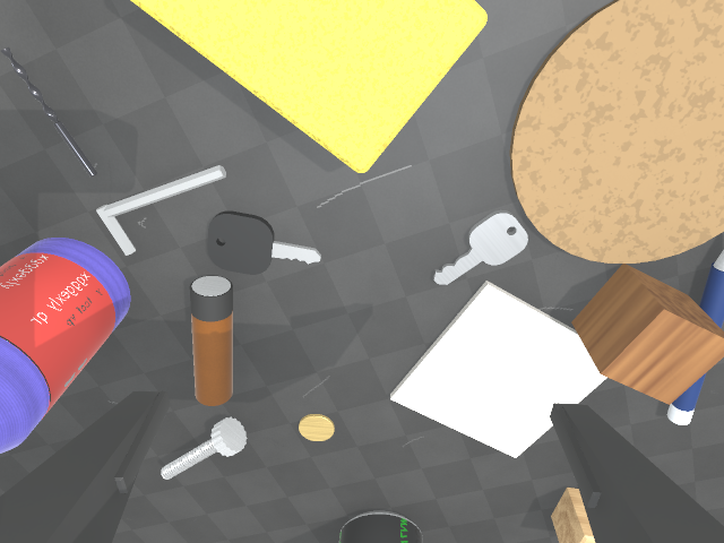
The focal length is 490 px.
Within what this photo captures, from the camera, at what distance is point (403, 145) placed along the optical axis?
0.623 ft

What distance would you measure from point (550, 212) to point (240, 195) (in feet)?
0.417

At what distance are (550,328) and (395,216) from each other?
91 mm

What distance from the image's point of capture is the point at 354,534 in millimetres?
291

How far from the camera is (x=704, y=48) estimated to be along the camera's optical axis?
0.541ft

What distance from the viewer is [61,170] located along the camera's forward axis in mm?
201

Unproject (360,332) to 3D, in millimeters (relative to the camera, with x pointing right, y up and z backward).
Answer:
(-1, -29, -236)

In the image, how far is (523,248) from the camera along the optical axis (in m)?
0.206

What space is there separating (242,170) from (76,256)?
83 mm

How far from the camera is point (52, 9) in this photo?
0.564 feet

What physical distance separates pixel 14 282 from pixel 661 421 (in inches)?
12.07

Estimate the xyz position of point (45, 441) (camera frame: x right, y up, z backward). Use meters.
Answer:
(-0.186, -0.100, -0.286)

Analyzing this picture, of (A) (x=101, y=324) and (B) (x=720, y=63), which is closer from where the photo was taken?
(B) (x=720, y=63)

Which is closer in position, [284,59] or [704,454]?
[284,59]

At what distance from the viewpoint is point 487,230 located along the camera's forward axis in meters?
0.203

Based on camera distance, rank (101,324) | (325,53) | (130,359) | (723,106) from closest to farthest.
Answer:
(325,53)
(723,106)
(101,324)
(130,359)

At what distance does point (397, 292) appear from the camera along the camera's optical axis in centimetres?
22.4
